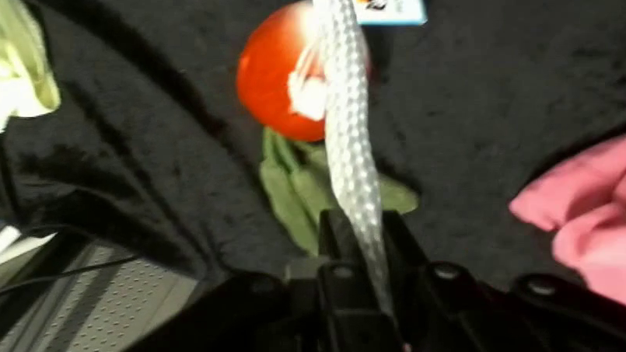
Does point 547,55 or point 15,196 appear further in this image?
point 15,196

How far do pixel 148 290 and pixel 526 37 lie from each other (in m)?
1.168

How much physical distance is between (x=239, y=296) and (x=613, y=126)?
0.295m

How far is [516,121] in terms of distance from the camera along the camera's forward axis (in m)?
0.356

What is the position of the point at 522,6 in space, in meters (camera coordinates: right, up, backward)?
(0.112, 0.092, -0.319)

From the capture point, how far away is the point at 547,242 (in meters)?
0.397

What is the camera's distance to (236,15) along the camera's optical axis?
1.219ft

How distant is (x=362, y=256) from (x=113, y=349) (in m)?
1.152

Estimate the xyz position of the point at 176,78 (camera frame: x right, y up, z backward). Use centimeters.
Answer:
(-10.1, 7.2, -41.3)

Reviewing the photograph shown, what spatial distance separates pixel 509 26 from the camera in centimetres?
32.7

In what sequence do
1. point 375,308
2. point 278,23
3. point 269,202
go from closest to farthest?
point 375,308 < point 278,23 < point 269,202

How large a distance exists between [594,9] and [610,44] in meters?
0.021

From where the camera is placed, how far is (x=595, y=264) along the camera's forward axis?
0.308m

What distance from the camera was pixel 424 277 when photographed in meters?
0.130

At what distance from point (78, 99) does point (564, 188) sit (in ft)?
1.191

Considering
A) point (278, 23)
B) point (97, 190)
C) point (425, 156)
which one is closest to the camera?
point (278, 23)

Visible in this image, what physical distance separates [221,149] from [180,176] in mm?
54

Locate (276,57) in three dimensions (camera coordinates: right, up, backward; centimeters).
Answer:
(-2.0, 6.5, -31.0)

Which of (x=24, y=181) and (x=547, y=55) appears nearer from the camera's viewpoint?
(x=547, y=55)

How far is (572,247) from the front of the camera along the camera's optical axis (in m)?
0.320

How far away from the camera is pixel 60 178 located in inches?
20.22

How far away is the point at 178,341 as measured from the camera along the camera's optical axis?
0.330 feet

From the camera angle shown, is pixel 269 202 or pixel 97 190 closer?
pixel 269 202
